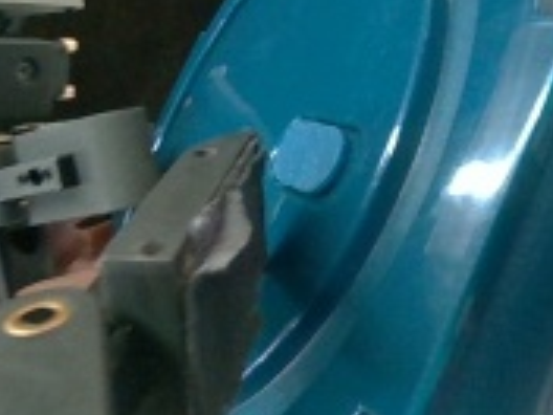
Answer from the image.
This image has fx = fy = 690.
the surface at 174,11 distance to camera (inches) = 47.4
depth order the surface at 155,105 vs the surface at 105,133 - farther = surface at 155,105
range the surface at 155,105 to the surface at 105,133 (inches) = 40.7
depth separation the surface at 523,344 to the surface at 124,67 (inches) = 43.3
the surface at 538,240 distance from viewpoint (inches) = 3.0
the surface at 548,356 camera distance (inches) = 3.1
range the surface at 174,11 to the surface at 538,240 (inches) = 47.1
